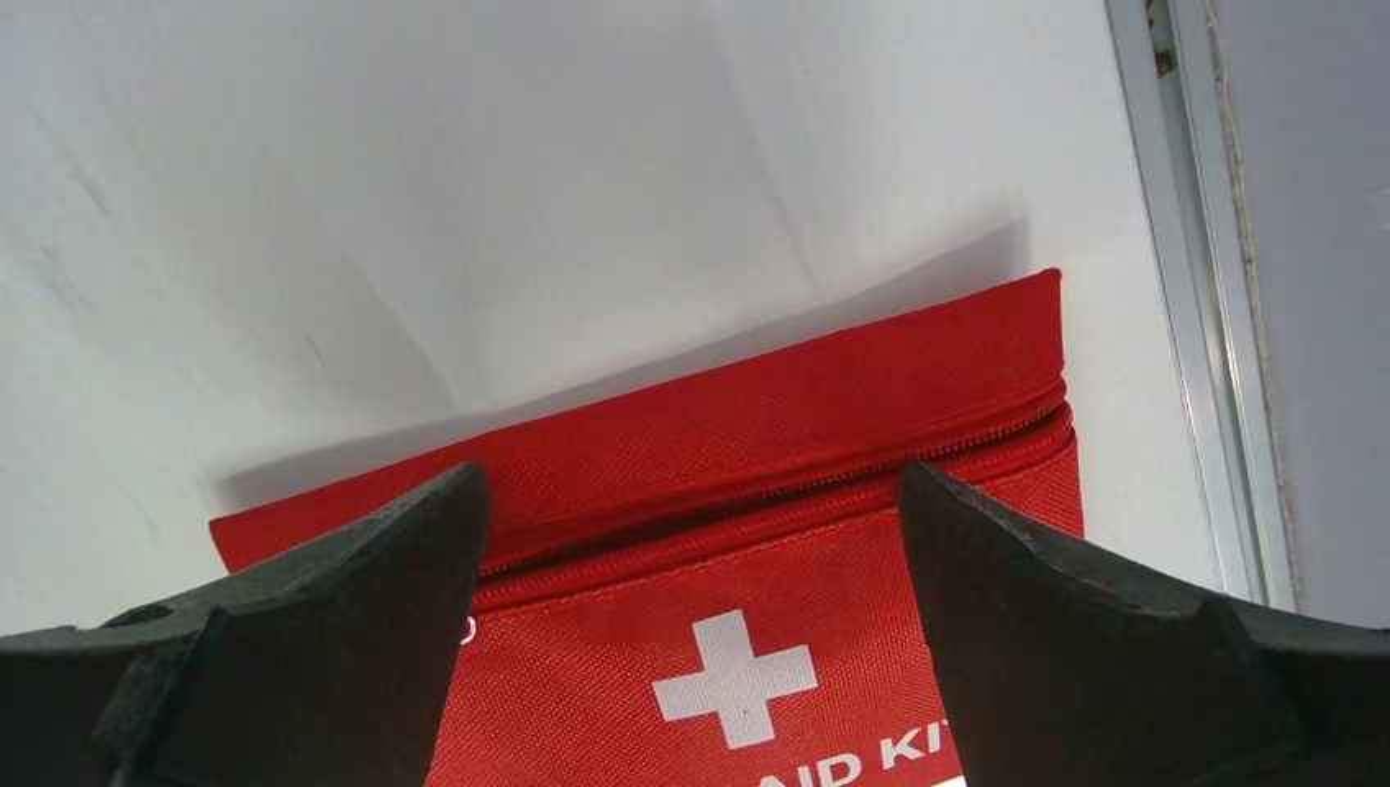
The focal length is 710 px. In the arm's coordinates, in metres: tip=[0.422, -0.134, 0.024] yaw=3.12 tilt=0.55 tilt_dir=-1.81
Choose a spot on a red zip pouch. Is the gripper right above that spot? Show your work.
Red zip pouch: pixel (697, 651)
Where the gripper would land: (692, 475)
Gap right in the picture ~ 0.000 m
Gap up in the picture ~ -0.038 m
Picture right, in the arm's axes = (cos(yaw), sin(yaw)) = (cos(3.12), sin(3.12)) = (-1.000, 0.022)
Picture up, in the arm's axes = (-sin(yaw), cos(yaw)) = (-0.022, -1.000)
Move = gap right * picture right + gap up * picture up = 0.000 * (-1.000, 0.022) + (-0.038) * (-0.022, -1.000) = (0.001, 0.038) m
New position = tip + move = (0.422, -0.134) + (0.001, 0.038) = (0.423, -0.096) m
Distance to move = sqrt(0.001**2 + 0.038**2) = 0.038 m
Lined up (within 0.02 m)? 0.038 >= 0.02, so no
